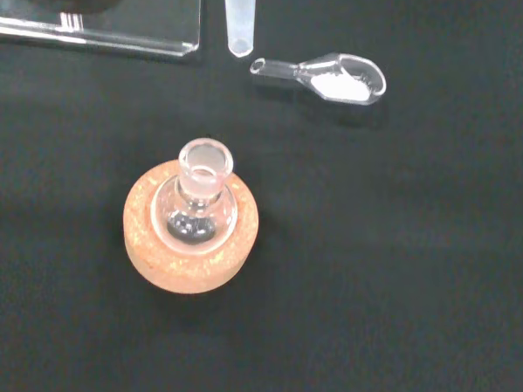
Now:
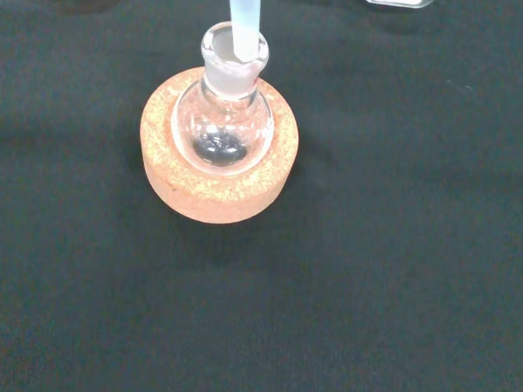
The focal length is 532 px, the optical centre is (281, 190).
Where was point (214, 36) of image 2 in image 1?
[189, 151]
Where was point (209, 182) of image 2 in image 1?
[181, 261]
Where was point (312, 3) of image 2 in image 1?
[276, 98]
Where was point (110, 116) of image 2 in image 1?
[98, 197]
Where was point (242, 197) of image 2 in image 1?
[208, 274]
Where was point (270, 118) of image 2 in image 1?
[234, 207]
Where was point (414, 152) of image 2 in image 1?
[358, 230]
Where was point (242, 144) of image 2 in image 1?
[210, 227]
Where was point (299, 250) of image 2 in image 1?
[257, 317]
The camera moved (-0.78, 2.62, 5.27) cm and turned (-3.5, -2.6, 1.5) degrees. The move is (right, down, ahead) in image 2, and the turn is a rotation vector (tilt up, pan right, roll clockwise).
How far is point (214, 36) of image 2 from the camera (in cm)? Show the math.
Match in image 1: (189, 151)
Lens distortion: small
Without the rotation = (189, 151) rotated by (3.5, 2.6, -1.5) degrees = (212, 121)
Parallax in y = 121 - 36 = 85 px
Pixels from centre = 121 - 190 = -69 px
Depth = (focal length * move down - pixels from centre * move ahead) / parallax = (532 * 2.62 - (-69) * 5.27) / 85 = (1393.84 - (-363.63)) / 85 = 1757.47 / 85 = 20.7 cm
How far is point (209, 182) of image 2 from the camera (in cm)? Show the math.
Match in image 1: (181, 261)
Lens distortion: small
Without the rotation = (181, 261) rotated by (3.5, 2.6, -1.5) degrees = (208, 230)
Parallax in y = 230 - 182 = 48 px
Pixels from centre = 230 - 190 = 40 px
Depth = (focal length * move down - pixels from centre * move ahead) / parallax = (532 * 2.62 - 40 * 5.27) / 48 = (1393.84 - 210.8) / 48 = 1183.04 / 48 = 24.6 cm
